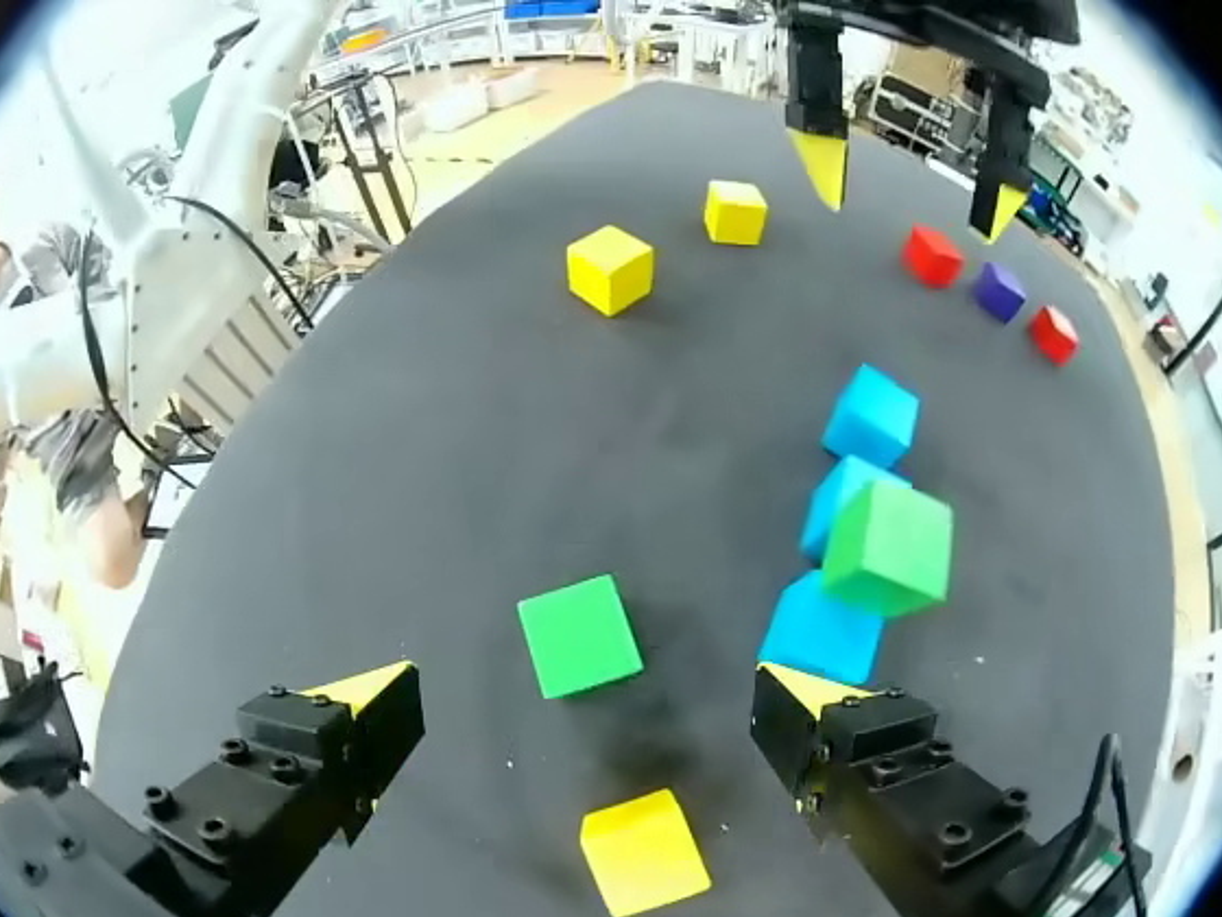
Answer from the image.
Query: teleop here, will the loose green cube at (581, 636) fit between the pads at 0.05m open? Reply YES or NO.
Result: YES
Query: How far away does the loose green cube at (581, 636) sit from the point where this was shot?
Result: 0.128m
